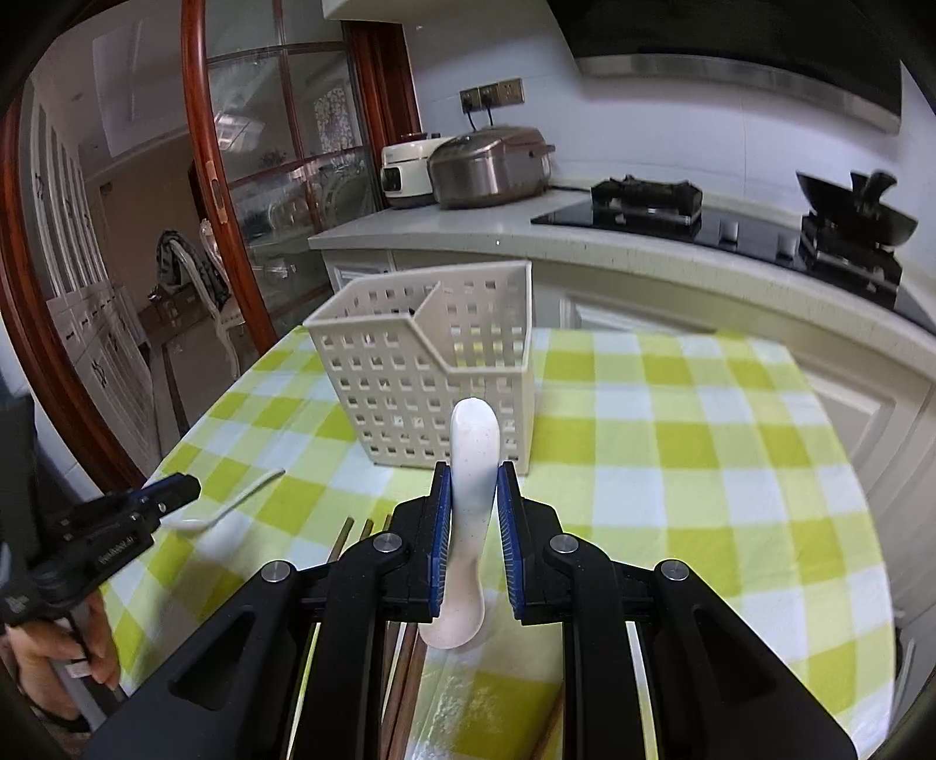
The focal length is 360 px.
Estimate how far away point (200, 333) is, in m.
3.148
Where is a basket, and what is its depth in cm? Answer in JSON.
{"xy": [408, 344], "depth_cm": 22.0}
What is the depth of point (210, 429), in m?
0.398
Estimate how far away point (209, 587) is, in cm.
21.3
